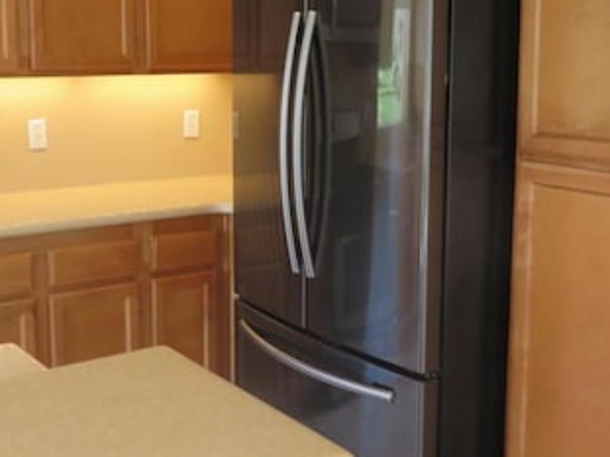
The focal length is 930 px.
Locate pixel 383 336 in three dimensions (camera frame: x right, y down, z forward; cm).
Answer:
(19, 26, 228)

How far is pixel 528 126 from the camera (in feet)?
6.92

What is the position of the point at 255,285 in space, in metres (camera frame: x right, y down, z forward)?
(-0.14, 0.16, 2.71)

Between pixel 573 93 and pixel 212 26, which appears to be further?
pixel 212 26

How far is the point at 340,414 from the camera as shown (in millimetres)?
2449

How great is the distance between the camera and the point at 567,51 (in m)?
2.00

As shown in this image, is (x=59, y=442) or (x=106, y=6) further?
(x=106, y=6)

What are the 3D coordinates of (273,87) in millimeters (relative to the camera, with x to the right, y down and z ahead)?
(-85, -383, 2491)

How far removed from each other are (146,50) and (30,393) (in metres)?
2.30

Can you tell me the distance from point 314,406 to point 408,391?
0.38m

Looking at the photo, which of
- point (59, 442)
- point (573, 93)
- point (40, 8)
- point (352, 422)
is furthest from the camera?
point (40, 8)

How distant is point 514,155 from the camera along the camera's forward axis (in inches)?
87.4

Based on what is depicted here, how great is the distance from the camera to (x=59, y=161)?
3389 mm

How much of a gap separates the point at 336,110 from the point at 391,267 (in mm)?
412

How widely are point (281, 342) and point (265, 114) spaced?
0.64 meters

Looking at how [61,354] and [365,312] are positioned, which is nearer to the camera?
[365,312]

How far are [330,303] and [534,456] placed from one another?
609 millimetres

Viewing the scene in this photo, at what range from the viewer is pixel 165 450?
0.90 m

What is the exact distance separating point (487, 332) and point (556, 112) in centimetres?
57

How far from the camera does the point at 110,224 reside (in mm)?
2965

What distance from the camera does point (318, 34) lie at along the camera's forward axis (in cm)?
232

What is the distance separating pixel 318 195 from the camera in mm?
2385

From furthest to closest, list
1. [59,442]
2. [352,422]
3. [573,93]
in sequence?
[352,422] → [573,93] → [59,442]
